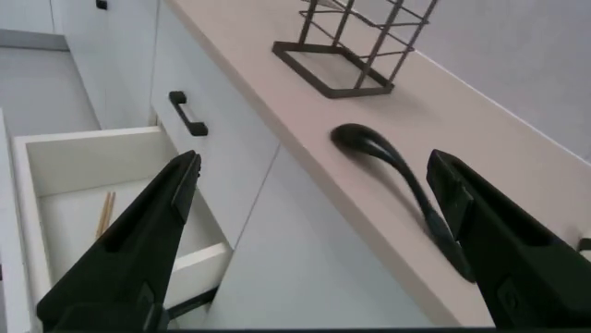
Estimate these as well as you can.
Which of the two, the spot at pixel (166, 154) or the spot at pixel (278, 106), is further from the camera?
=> It's the spot at pixel (166, 154).
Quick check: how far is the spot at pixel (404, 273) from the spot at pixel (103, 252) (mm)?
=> Just about 215 millimeters.
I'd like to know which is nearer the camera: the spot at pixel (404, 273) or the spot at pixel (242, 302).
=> It's the spot at pixel (404, 273).
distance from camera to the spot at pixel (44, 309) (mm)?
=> The depth is 61 millimeters.
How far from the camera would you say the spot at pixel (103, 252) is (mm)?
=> 72 millimeters, roughly.
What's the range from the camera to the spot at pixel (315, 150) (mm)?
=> It's roughly 282 millimeters from the lens.
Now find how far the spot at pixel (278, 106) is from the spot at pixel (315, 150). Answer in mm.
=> They're about 68 millimeters apart.
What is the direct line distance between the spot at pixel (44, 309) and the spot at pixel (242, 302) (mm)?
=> That's roughly 467 millimeters.
